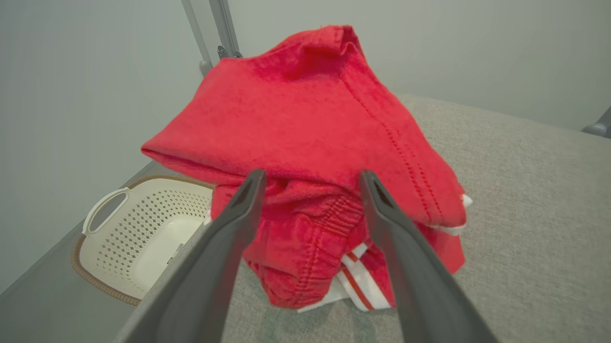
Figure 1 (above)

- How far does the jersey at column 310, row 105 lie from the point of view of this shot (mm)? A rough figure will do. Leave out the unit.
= 128
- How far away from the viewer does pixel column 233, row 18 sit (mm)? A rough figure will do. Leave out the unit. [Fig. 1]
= 701
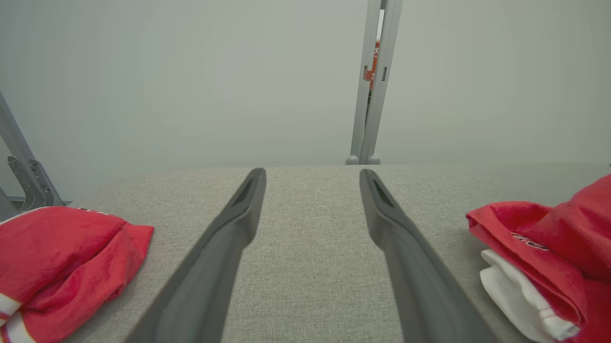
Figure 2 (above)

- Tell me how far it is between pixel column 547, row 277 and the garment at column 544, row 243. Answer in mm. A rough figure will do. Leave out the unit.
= 32
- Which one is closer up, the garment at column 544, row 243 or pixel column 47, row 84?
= garment at column 544, row 243
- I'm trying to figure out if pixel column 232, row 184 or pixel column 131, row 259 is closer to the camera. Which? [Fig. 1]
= pixel column 232, row 184
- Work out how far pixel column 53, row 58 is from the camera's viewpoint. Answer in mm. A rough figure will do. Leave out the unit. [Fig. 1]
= 401
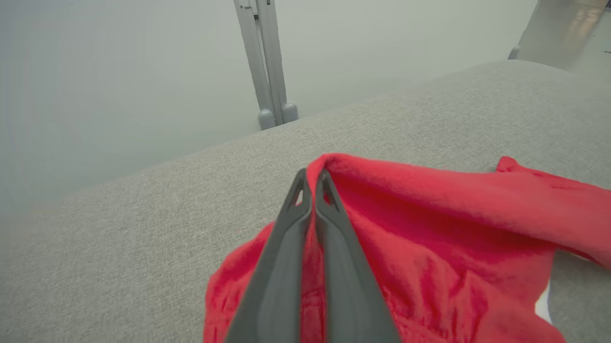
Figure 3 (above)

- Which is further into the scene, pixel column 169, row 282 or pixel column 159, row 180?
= pixel column 159, row 180
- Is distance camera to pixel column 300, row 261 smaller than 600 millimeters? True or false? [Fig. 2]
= True
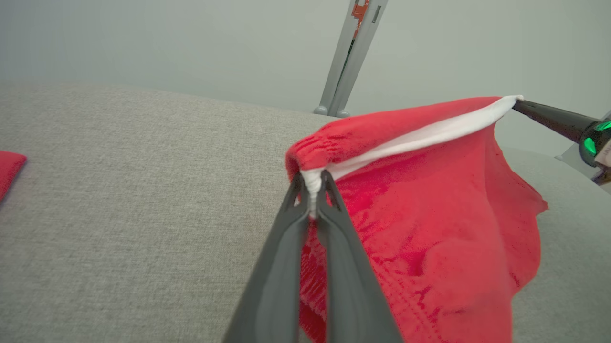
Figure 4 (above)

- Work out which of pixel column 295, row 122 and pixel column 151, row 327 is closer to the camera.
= pixel column 151, row 327
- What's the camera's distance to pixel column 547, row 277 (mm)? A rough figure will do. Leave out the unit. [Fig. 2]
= 151
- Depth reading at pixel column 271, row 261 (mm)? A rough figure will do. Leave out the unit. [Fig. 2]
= 227
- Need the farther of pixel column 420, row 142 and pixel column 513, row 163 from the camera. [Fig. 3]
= pixel column 420, row 142
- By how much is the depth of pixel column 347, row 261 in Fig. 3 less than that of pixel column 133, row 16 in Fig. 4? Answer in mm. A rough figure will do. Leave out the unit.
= 402
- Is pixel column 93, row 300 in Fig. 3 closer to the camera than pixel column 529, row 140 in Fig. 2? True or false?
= True
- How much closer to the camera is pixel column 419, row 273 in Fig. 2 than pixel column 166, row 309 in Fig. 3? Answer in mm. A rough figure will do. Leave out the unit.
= 95
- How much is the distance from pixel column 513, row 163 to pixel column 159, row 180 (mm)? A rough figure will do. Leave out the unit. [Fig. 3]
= 365
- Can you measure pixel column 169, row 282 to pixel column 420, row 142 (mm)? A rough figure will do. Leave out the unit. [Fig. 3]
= 276
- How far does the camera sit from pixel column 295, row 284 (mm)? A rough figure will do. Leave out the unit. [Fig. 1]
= 98
